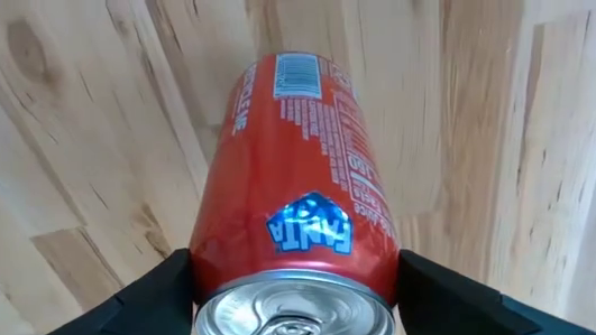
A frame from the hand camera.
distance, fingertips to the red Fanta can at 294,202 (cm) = 2.6
